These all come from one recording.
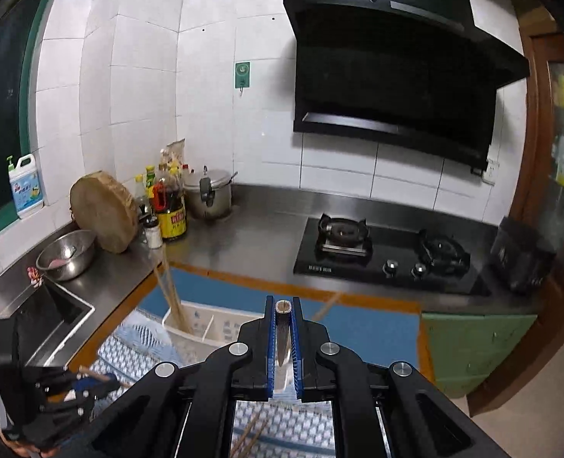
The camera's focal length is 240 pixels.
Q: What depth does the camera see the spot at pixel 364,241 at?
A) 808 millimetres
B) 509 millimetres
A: A) 808 millimetres
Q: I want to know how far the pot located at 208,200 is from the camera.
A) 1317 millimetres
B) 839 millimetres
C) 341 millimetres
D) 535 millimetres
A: B) 839 millimetres
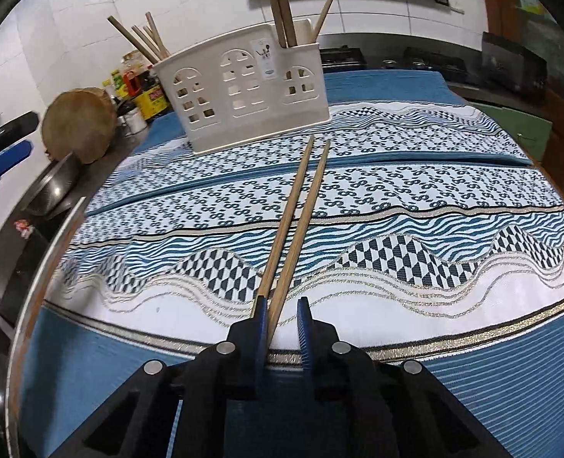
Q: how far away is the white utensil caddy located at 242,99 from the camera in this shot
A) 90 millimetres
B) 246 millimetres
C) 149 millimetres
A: B) 246 millimetres
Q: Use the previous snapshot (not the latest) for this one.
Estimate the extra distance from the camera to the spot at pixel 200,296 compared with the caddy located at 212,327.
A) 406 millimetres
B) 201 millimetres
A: B) 201 millimetres
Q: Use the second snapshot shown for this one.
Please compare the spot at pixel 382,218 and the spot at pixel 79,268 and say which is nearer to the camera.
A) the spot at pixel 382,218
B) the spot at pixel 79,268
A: A) the spot at pixel 382,218
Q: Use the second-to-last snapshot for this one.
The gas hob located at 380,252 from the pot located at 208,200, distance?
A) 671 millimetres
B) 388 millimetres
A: A) 671 millimetres
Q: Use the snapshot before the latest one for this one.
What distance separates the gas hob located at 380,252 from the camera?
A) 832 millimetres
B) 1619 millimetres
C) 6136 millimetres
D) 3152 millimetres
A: A) 832 millimetres
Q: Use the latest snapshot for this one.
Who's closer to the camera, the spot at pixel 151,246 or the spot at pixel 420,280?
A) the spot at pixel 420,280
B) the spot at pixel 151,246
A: A) the spot at pixel 420,280
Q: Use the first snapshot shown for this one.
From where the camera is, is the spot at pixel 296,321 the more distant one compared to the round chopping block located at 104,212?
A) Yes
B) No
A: B) No
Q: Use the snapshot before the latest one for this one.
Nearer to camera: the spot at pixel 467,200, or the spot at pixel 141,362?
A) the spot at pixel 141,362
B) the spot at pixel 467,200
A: A) the spot at pixel 141,362
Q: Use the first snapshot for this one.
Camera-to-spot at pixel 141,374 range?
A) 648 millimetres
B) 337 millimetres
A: B) 337 millimetres
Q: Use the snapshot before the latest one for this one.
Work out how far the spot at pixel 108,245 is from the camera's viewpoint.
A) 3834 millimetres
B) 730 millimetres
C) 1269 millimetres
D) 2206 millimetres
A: B) 730 millimetres
